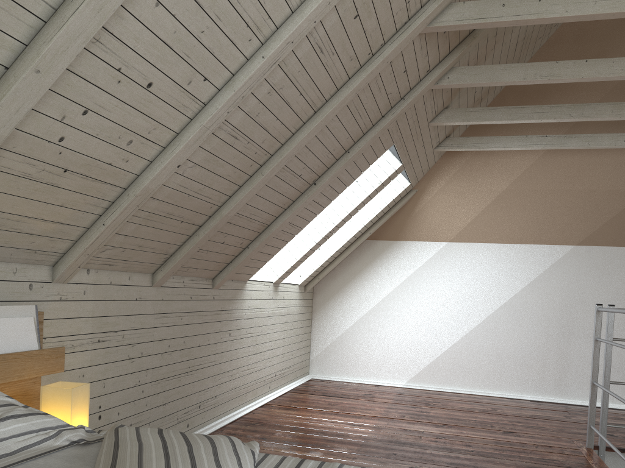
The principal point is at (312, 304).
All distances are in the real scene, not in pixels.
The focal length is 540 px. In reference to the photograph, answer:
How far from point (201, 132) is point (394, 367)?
11.4 feet

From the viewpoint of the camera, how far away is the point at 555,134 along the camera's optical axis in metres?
3.90

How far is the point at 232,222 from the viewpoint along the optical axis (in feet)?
8.17

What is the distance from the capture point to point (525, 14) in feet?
6.61

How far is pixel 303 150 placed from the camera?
7.80 ft

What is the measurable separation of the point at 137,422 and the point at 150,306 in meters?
0.51

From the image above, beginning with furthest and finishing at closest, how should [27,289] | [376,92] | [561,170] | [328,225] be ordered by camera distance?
[561,170], [328,225], [376,92], [27,289]

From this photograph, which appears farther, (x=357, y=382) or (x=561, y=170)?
(x=357, y=382)

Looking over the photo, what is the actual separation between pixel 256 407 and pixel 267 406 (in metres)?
0.14

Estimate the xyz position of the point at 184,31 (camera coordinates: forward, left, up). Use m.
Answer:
(1.33, 0.32, 0.68)

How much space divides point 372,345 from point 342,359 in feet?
1.03

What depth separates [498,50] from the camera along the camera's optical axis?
3053 mm

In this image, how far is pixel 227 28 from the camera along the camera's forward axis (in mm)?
1427

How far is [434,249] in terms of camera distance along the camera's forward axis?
4.67m

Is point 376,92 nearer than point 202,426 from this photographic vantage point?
Yes

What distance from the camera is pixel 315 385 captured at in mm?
4588

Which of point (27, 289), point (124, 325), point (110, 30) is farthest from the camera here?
point (124, 325)

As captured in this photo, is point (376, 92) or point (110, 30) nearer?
point (110, 30)

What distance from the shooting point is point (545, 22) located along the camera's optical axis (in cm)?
203

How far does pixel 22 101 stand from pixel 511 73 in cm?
226

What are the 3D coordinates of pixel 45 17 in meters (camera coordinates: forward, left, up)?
(1.06, 0.53, 0.56)

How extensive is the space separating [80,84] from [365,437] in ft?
7.71

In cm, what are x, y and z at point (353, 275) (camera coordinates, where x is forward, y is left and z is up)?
(487, -37, 25)
